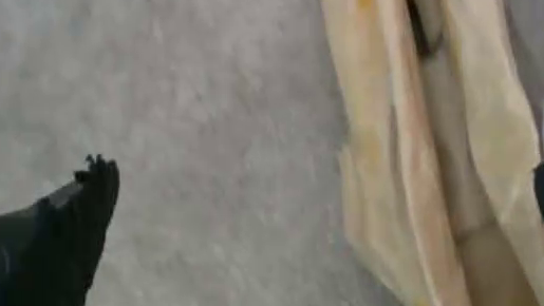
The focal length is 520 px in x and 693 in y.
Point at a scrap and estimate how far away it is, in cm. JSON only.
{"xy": [439, 148], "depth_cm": 20.9}
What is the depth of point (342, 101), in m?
0.237
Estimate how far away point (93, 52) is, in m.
0.274
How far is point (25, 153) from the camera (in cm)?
27.7
